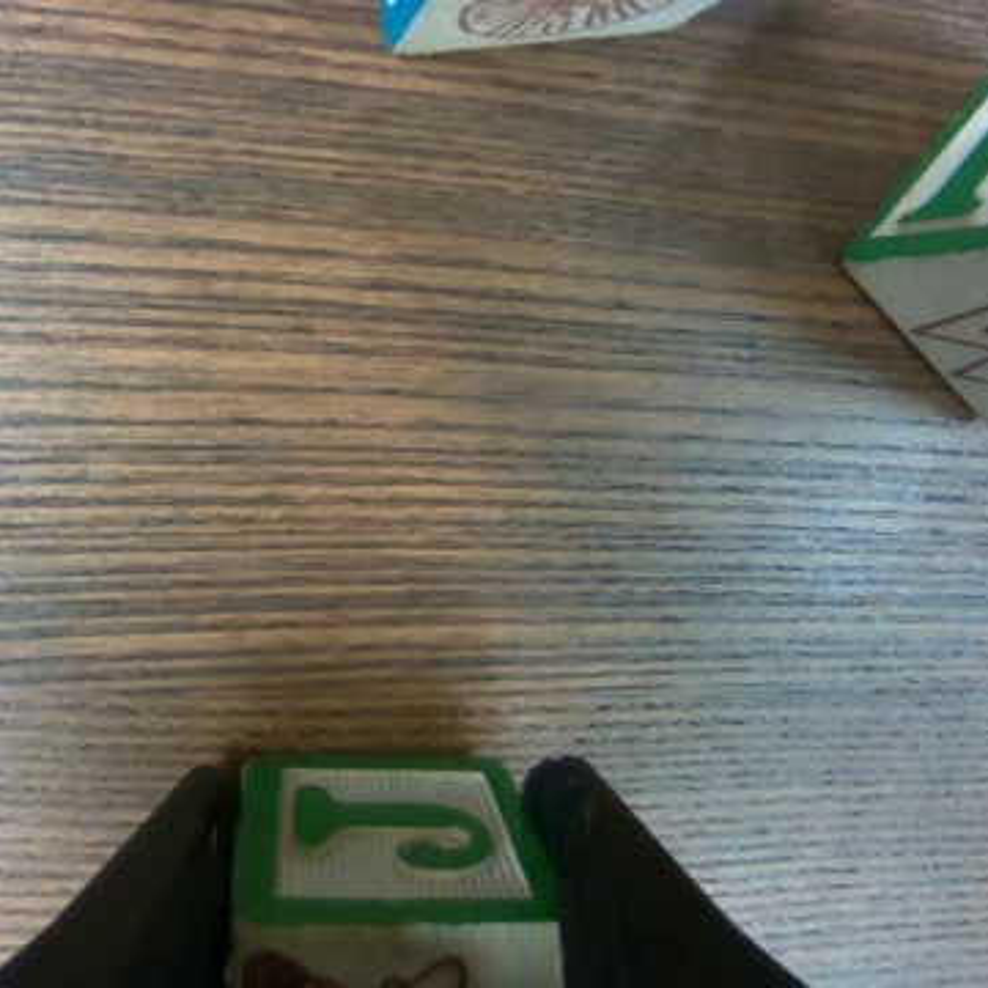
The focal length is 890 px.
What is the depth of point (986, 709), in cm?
11.9
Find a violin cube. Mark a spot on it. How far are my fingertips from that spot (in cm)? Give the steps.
Where the fingertips would meet: at (385, 811), depth ~ 9.5 cm
Violin cube: at (396, 893), depth ~ 7.8 cm
Forward = object depth - fingertip depth = 7.8 - 9.5 = -1.7 cm
Right of the fingertips ~ 0.1 cm
Down from the fingertips ~ 0.1 cm
Straight-line distance = sqrt(forward**2 + right**2 + down**2) = sqrt((-1.7)**2 + 0.1**2 + 0.1**2) = 1.7 cm
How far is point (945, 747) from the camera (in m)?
0.12
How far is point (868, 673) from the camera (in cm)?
11.4
